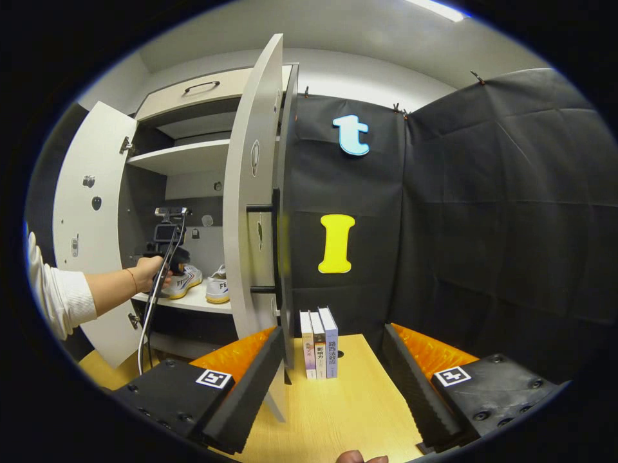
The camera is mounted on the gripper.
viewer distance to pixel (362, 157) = 99 cm
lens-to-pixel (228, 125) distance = 61 cm
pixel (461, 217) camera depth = 66 cm
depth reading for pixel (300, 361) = 63 cm
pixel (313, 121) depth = 95 cm
